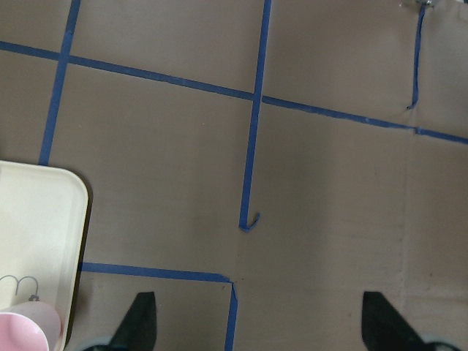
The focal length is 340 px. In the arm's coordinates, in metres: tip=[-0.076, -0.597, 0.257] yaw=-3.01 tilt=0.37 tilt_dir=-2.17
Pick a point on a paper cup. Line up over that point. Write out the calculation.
Paper cup: pixel (38, 323)
Where the gripper would land: (194, 258)
Gap right in the image ≈ -0.149 m
Gap up in the image ≈ -0.048 m
Image right, in the arm's axes = (cos(yaw), sin(yaw)) = (cos(-3.01), sin(-3.01)) = (-0.991, -0.131)
Image up, in the arm's axes = (-sin(yaw), cos(yaw)) = (0.131, -0.991)
Move = gap right × image right + gap up × image up = -0.149 × (-0.991, -0.131) + (-0.048) × (0.131, -0.991) = (0.141, 0.067) m
Target = tip + move = (-0.076, -0.597) + (0.141, 0.067) = (0.065, -0.530) m
Length of the move = √(0.141² + 0.067²) = 0.156 m
Lined up already (within 0.02 m)? 0.156 ≥ 0.02, so no
